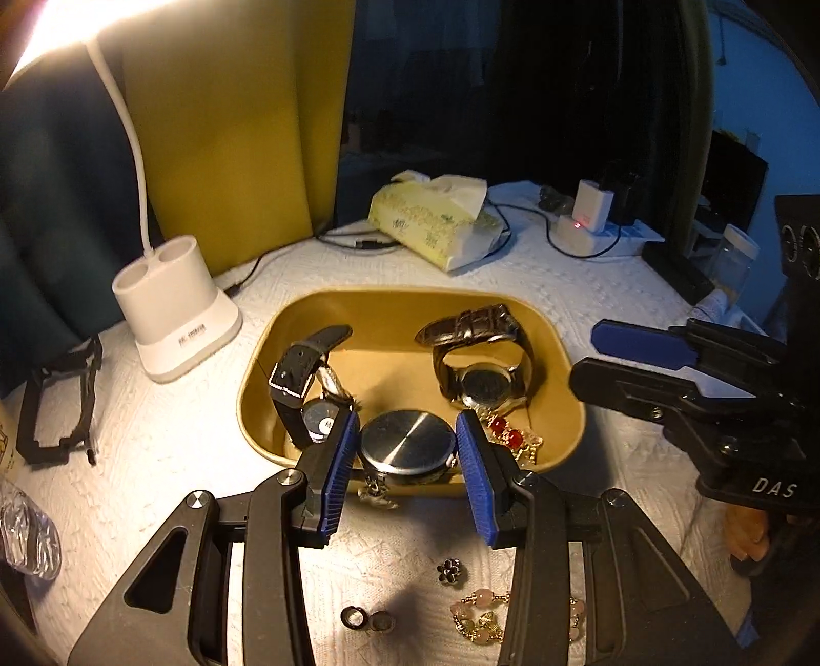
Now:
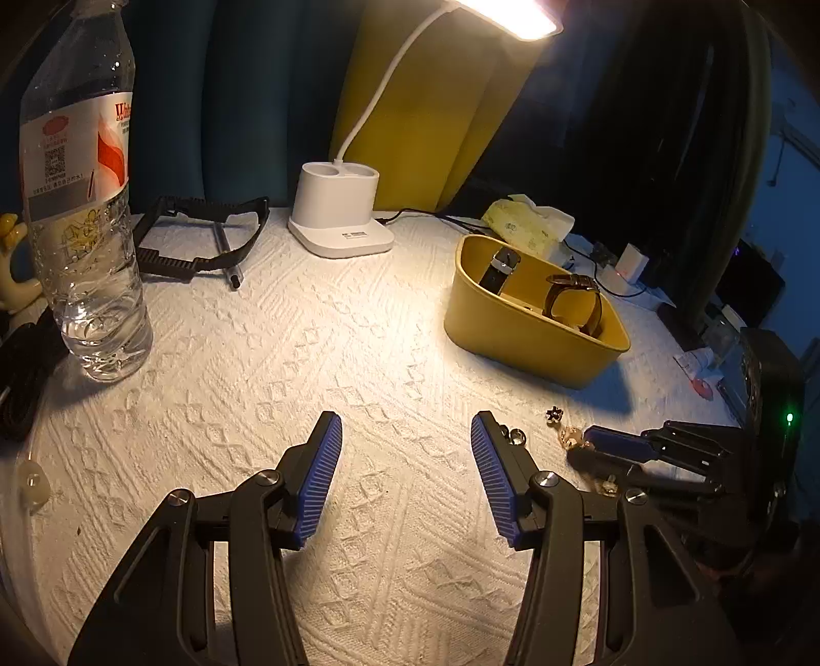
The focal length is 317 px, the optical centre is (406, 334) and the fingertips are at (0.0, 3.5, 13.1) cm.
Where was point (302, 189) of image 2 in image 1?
[122, 307]
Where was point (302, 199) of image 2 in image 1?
[127, 316]
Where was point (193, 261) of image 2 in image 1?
[60, 444]
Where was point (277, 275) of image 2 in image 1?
[123, 430]
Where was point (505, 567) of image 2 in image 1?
out of view
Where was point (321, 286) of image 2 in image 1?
[159, 432]
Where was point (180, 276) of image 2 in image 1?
[59, 458]
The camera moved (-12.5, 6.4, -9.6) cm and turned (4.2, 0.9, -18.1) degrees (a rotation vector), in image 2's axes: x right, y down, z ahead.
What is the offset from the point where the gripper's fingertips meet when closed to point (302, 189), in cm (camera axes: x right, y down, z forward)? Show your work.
Same point in image 1: (122, 307)
Lens distortion: too large to triangulate
Depth ≈ 28.3 cm
Right of the camera ≈ -10.5 cm
Down from the camera ≈ -14.6 cm
Offset = (right, down, depth) − fingertips = (-10.5, -14.6, 28.3) − (0.0, 3.5, 13.1) = (-10.5, -18.1, 15.2) cm
Would closing now pinch that exact spot? no
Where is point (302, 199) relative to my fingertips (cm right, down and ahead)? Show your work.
Same point in image 1: (127, 316)
Lens distortion: too large to triangulate
Depth ≈ 28.8 cm
Right of the camera ≈ -10.5 cm
Down from the camera ≈ -13.7 cm
Offset = (right, down, depth) − fingertips = (-10.5, -13.7, 28.8) − (0.0, 3.5, 13.1) = (-10.5, -17.2, 15.7) cm
Would closing now pinch that exact spot? no
